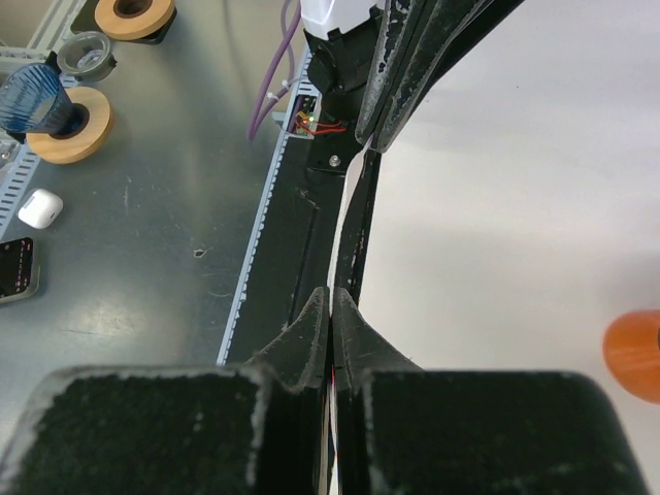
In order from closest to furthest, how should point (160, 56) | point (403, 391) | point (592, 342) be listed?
point (403, 391), point (592, 342), point (160, 56)

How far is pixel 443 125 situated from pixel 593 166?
0.184 m

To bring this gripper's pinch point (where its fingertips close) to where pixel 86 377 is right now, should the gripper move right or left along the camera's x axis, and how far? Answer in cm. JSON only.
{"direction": "left", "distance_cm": 2.0}

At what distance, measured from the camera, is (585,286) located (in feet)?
1.412

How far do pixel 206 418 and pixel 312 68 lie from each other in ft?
1.529

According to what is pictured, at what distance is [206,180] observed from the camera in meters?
0.520

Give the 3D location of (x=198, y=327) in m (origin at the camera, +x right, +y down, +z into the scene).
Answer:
(-0.153, 0.087, 0.453)

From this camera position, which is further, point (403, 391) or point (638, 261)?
point (638, 261)

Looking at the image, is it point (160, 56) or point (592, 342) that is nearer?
point (592, 342)

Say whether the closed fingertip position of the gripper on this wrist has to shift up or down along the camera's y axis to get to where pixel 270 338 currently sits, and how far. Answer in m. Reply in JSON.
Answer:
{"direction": "down", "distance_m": 0.079}

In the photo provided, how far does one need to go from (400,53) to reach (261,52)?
1.812ft

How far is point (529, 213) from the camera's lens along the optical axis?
46.6cm

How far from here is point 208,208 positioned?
505 millimetres

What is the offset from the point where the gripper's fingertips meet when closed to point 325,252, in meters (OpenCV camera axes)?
(-0.010, -0.015, 0.319)

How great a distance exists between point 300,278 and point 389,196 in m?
0.147

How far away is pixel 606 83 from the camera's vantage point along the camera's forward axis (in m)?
0.519

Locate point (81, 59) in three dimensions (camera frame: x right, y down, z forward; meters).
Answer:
(-0.383, -0.290, 0.604)

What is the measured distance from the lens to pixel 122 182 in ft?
1.743

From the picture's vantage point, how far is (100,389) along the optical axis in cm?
3.3

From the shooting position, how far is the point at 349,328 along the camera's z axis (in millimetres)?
101

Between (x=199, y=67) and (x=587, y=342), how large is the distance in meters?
0.614

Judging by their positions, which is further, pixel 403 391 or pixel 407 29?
pixel 407 29

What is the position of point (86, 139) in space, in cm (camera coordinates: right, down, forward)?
(-33.0, -14.7, 53.1)

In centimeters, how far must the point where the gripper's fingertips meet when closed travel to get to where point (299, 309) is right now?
30.4

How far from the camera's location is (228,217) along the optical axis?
1.633 feet

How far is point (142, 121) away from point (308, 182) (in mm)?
265

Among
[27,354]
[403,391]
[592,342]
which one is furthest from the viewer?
[27,354]
